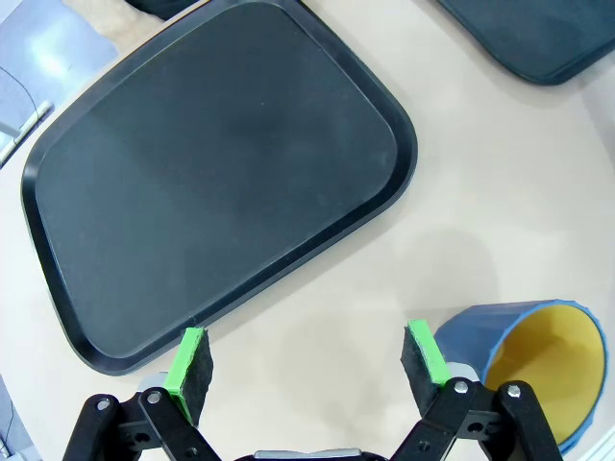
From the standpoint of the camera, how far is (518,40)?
0.837 ft

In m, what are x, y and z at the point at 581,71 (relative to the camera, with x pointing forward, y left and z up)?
(0.238, -0.274, 0.164)

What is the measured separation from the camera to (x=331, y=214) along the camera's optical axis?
25.2 centimetres

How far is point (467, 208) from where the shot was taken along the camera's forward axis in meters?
0.246

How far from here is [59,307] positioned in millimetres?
257

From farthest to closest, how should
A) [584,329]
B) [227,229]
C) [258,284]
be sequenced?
[227,229], [258,284], [584,329]

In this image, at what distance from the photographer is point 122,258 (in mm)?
265

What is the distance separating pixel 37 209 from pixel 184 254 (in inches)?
7.43

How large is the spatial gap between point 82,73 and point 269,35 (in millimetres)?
1655

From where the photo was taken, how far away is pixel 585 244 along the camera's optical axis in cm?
23.1

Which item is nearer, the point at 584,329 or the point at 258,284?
the point at 584,329

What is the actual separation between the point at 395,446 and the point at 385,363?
70 millimetres

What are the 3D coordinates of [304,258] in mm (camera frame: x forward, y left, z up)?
(237, 2, -15)

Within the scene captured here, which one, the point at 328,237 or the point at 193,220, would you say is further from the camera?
the point at 193,220

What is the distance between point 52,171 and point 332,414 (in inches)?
13.75

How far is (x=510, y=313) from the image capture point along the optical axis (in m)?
0.142

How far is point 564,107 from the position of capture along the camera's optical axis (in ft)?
0.808

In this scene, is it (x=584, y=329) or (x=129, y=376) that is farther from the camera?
(x=129, y=376)

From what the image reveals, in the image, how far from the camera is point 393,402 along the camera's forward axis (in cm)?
23.3

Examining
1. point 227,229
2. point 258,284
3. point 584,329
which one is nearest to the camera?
point 584,329

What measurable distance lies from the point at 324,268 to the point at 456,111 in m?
0.168

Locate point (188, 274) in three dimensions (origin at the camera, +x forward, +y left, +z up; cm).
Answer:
(25.7, 9.1, -2.9)

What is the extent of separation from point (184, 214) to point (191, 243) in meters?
0.024
